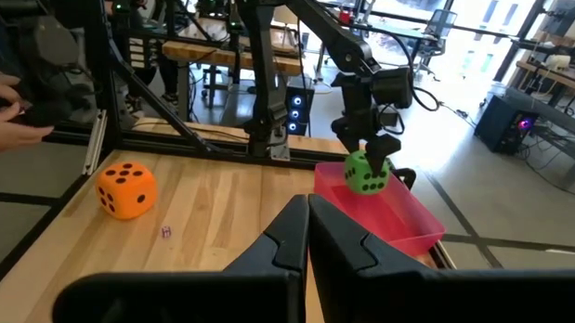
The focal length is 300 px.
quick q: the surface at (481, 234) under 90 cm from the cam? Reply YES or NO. NO
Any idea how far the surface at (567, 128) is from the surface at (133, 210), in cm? Approximately 351.9 cm.
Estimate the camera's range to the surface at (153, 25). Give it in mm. 1741 mm.
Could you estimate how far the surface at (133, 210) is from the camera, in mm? Maybe 555 mm.
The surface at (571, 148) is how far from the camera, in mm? Its depth is about 2812 mm.
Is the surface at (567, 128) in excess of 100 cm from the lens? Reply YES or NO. YES
